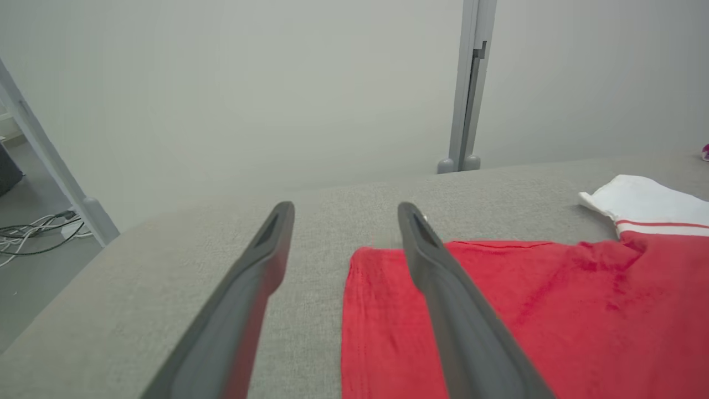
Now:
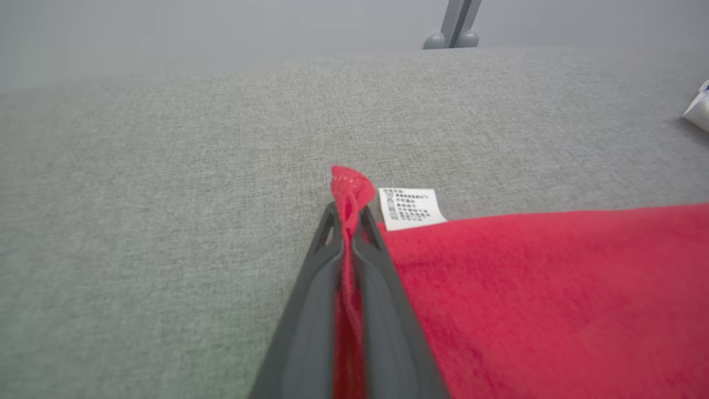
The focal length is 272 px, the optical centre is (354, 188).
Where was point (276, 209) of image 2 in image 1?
[340, 254]
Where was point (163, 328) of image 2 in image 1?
[294, 296]
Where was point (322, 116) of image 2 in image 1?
[361, 215]
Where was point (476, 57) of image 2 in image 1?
[450, 180]
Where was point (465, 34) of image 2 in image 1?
[468, 157]
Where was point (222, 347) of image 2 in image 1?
[319, 302]
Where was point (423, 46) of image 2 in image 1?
[436, 169]
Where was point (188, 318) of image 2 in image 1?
[304, 293]
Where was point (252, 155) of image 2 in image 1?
[328, 233]
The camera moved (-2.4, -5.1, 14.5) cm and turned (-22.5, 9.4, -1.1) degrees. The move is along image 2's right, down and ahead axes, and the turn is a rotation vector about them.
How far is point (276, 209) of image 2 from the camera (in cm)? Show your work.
In image 1: (340, 254)
Lens distortion: small
Corrected for the turn = (340, 254) rotated by (22.5, -9.4, 1.1) degrees = (294, 145)
Disparity in y = 145 - 209 = -64 px
Pixels from centre = 145 - 188 = -43 px
Depth = (focal length · move down - pixels from centre · move ahead) / disparity = (272 · (-5.1) - (-43) · 14.5) / (-64) = (-1387.2 - (-623.5)) / (-64) = -763.7 / (-64) = 11.9 cm
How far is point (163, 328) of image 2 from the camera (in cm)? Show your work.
In image 1: (294, 296)
Lens distortion: small
Corrected for the turn = (294, 296) rotated by (22.5, -9.4, 1.1) degrees = (250, 185)
Disparity in y = 185 - 328 = -143 px
Pixels from centre = 185 - 188 = -3 px
Depth = (focal length · move down - pixels from centre · move ahead) / disparity = (272 · (-5.1) - (-3) · 14.5) / (-143) = (-1387.2 - (-43.5)) / (-143) = -1343.7 / (-143) = 9.4 cm
